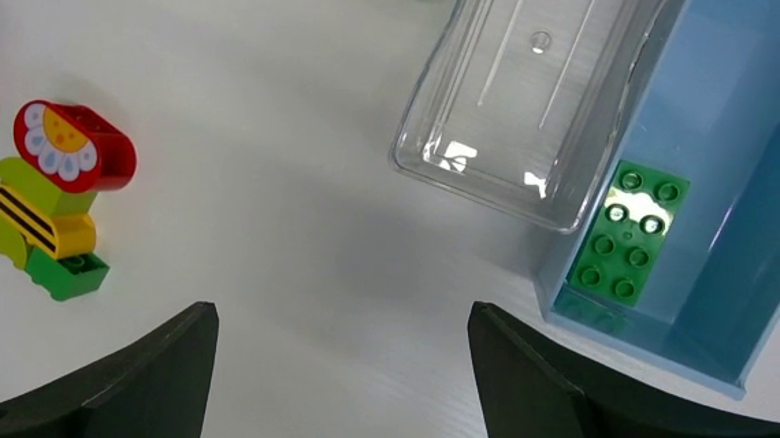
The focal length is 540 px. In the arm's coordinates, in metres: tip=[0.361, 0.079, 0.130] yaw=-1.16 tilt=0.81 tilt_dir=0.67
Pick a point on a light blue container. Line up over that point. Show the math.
Light blue container: at (705, 127)
Spot straight below the gripper: (414, 255)
Offset right in the picture ~ 0.135 m
Offset up in the picture ~ 0.064 m
Picture right, in the arm's axes = (cos(yaw), sin(yaw)) = (cos(-1.16), sin(-1.16)) = (0.399, -0.917)
Picture up, in the arm's axes = (-sin(yaw), cos(yaw)) = (0.917, 0.399)
Move = offset right * picture right + offset up * picture up = 0.135 * (0.399, -0.917) + 0.064 * (0.917, 0.399) = (0.113, -0.098) m
New position = tip + move = (0.361, 0.079) + (0.113, -0.098) = (0.474, -0.019) m
Length of the move = sqrt(0.113**2 + (-0.098)**2) = 0.150 m
Lined up already (within 0.02 m)? 0.150 >= 0.02, so no
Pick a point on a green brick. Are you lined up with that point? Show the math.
Green brick: at (617, 258)
Spot straight below the gripper: (414, 255)
Offset right in the picture ~ 0.097 m
Offset up in the picture ~ 0.003 m
Picture right, in the arm's axes = (cos(yaw), sin(yaw)) = (cos(-1.16), sin(-1.16)) = (0.399, -0.917)
Picture up, in the arm's axes = (-sin(yaw), cos(yaw)) = (0.917, 0.399)
Move = offset right * picture right + offset up * picture up = 0.097 * (0.399, -0.917) + 0.003 * (0.917, 0.399) = (0.041, -0.088) m
New position = tip + move = (0.361, 0.079) + (0.041, -0.088) = (0.402, -0.009) m
Length of the move = sqrt(0.041**2 + (-0.088)**2) = 0.097 m
Lined up (within 0.02 m)? 0.097 >= 0.02, so no
